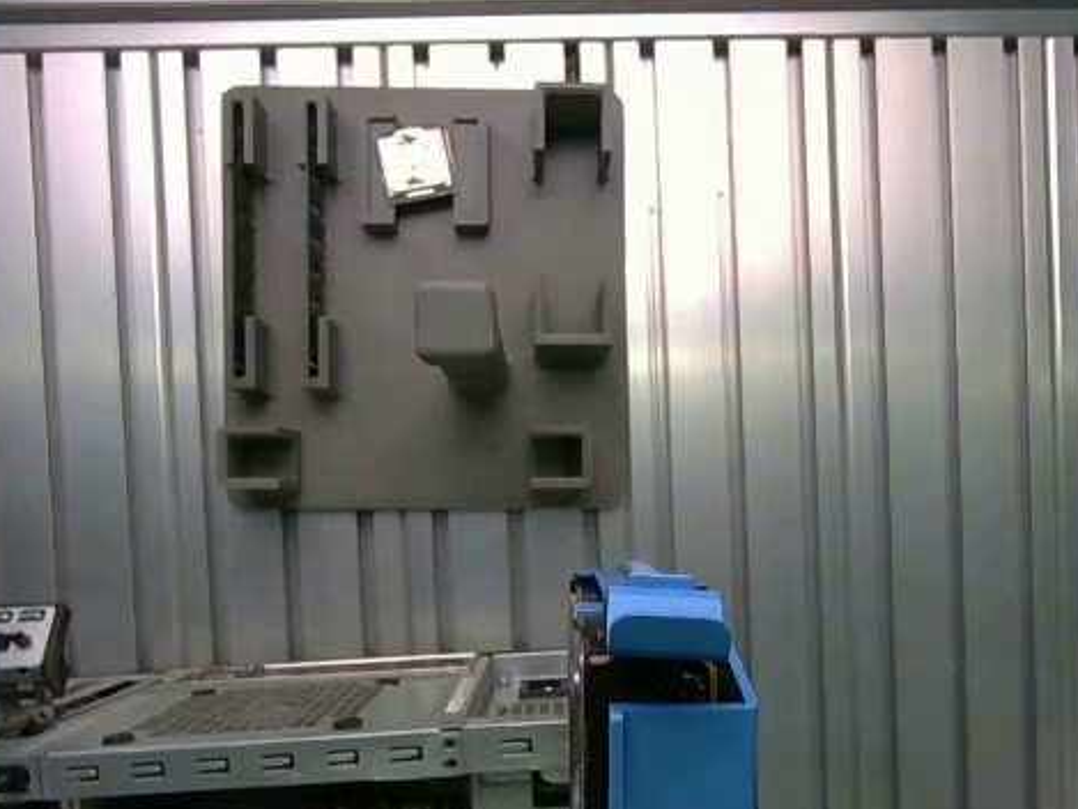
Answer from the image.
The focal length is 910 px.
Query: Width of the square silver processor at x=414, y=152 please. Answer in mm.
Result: 35 mm
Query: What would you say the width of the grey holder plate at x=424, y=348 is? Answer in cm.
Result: 20.1 cm
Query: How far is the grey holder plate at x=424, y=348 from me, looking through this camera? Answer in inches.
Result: 13.2 in
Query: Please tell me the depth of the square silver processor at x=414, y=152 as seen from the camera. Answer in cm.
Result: 45.7 cm
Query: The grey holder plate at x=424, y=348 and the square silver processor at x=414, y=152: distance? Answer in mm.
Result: 176 mm
